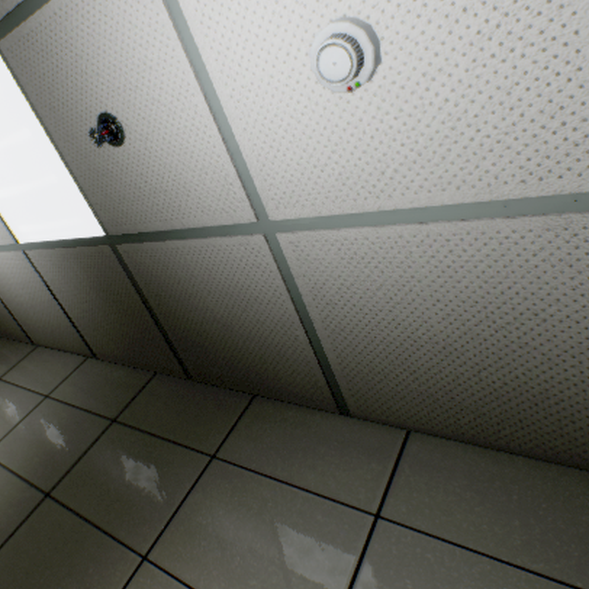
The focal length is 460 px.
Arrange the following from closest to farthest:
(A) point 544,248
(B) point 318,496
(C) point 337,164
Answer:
1. (A) point 544,248
2. (C) point 337,164
3. (B) point 318,496

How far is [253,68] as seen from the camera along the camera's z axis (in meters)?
1.27

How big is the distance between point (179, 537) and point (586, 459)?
150cm

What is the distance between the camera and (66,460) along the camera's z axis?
8.38 ft

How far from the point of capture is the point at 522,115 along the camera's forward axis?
1.07 metres

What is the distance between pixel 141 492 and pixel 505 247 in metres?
1.89

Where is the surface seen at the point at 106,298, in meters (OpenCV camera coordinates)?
(-1.11, 0.02, 2.62)

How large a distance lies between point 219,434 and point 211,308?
65cm

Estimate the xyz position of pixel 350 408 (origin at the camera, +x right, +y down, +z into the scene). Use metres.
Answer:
(0.23, 0.48, 2.12)

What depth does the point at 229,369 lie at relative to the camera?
2.43 metres

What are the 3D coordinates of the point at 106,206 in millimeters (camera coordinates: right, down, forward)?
(-882, -412, 2048)

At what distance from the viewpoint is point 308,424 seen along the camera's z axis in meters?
2.23

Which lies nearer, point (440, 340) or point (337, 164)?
point (337, 164)

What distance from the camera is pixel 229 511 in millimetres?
1988

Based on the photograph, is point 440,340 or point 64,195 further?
point 64,195

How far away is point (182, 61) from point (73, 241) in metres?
1.45

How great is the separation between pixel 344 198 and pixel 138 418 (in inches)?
74.6

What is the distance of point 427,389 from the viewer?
1.81 metres

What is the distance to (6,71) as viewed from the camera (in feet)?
5.83

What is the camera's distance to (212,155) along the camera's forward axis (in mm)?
1555

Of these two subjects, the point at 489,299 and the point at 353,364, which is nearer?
the point at 489,299

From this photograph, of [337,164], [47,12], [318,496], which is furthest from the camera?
[318,496]

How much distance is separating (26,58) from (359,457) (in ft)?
6.91
